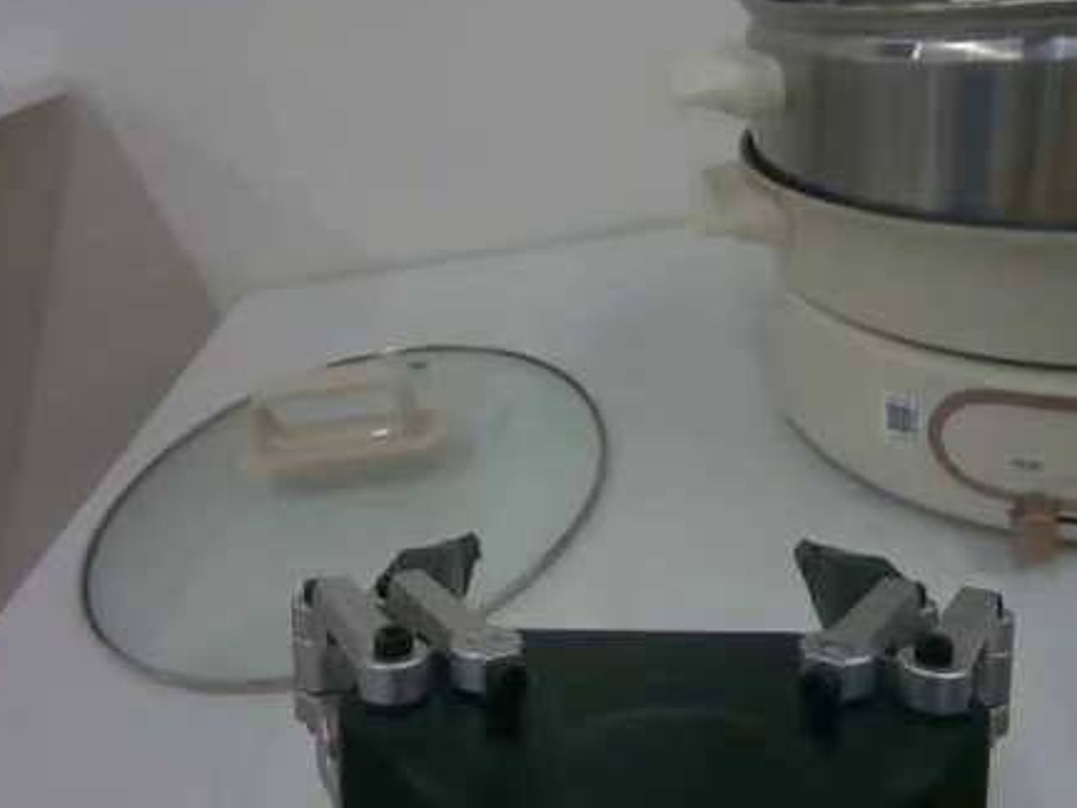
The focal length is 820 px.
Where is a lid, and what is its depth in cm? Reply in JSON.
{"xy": [402, 450], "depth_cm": 43.3}
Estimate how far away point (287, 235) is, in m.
0.73
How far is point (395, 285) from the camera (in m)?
0.70
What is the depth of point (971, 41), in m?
0.26
